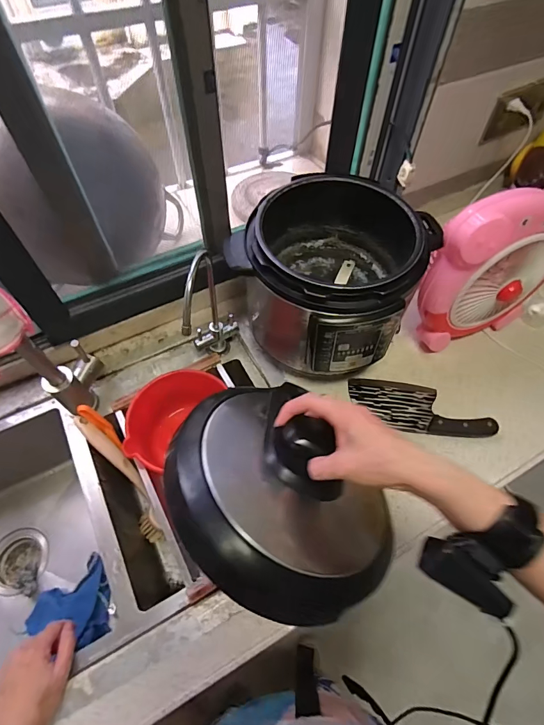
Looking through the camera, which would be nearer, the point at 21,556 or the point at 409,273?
the point at 409,273

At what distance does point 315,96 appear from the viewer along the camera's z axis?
92.9 centimetres

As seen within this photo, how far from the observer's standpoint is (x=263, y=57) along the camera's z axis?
83.2 centimetres

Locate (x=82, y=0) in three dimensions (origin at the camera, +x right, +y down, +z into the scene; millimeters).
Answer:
(-312, -597, 629)

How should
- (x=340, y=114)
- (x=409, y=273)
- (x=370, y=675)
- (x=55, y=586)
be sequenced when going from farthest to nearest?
1. (x=370, y=675)
2. (x=55, y=586)
3. (x=340, y=114)
4. (x=409, y=273)

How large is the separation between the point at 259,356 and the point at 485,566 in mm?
501

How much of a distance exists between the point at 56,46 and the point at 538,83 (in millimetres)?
916

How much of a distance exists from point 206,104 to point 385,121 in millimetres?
386

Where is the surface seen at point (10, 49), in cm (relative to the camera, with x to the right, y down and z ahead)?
(-27.1, -32.5, 39.7)

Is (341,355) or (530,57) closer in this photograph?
(341,355)

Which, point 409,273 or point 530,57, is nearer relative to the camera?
point 409,273

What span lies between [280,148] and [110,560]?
1.00m

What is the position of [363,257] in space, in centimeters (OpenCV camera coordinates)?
(17.1, -19.6, 71.5)

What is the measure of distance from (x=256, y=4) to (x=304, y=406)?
0.84 m

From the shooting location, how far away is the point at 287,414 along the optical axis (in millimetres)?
377

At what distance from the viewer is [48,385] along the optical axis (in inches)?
22.86

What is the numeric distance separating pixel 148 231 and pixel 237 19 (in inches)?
18.66

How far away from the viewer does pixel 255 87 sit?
0.88 meters

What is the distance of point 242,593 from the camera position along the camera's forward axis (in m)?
0.31

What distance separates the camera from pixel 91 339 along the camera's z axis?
0.69m

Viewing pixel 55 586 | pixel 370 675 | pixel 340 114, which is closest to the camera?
pixel 340 114

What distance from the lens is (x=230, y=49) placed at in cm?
80.7

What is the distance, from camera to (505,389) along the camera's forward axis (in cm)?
70.7
